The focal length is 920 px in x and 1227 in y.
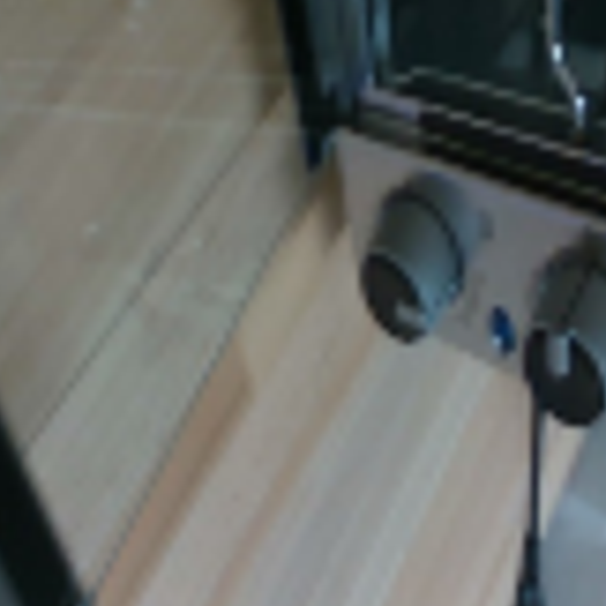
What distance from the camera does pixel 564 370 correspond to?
0.975 ft

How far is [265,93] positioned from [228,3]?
0.03m

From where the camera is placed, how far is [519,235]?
1.035 ft

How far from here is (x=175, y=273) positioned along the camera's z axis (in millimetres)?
324

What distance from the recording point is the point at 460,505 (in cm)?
58.0

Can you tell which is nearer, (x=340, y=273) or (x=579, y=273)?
(x=579, y=273)

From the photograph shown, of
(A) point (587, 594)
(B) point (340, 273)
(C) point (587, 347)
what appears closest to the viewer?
(C) point (587, 347)

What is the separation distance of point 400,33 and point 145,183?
4.29 inches

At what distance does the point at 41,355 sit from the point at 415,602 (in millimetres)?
335

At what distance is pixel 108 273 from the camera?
0.972ft

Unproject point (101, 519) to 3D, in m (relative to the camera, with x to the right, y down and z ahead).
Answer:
(-0.070, 0.057, 0.318)

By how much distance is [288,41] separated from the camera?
33.4 centimetres

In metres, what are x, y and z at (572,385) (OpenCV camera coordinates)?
(0.085, 0.020, 0.298)

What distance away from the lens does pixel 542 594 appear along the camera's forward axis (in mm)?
719

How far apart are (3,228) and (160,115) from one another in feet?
0.21

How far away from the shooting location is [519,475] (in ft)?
2.16

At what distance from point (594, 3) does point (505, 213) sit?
58 mm

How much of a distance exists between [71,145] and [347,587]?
27.0 cm

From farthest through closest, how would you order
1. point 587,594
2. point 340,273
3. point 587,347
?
1. point 587,594
2. point 340,273
3. point 587,347

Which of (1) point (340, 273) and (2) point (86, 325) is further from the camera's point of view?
(1) point (340, 273)

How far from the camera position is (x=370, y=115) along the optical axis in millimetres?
344

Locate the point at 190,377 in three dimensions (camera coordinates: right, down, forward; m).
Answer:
(-0.042, 0.021, 0.343)

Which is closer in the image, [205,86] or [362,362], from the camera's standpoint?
[205,86]
